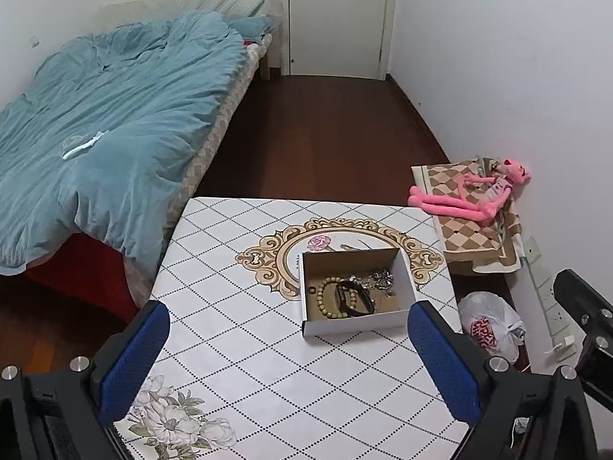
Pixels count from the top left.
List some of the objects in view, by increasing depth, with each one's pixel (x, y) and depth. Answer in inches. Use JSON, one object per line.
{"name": "black bracelet", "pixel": [344, 307], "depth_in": 18.4}
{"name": "white cardboard box", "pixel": [313, 266], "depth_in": 20.1}
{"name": "white plastic bag", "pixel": [486, 317], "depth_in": 28.4}
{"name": "pink plush toy", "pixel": [510, 173], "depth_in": 30.8}

